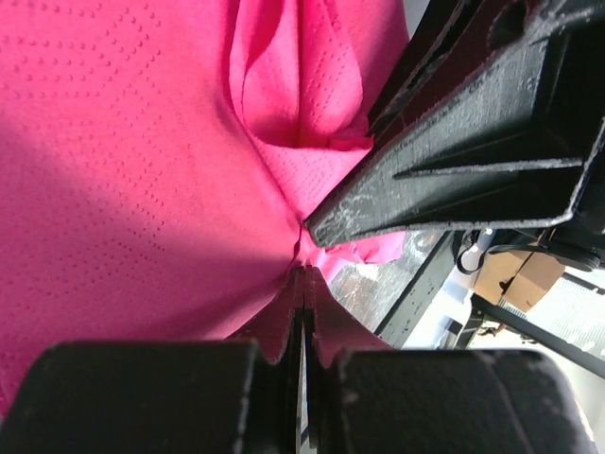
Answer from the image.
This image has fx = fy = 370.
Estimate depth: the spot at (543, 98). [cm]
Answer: 10
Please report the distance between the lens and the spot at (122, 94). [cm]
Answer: 7
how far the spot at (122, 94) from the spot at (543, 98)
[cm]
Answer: 10
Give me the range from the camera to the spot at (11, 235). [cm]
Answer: 6
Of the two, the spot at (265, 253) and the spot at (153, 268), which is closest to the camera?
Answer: spot at (153, 268)
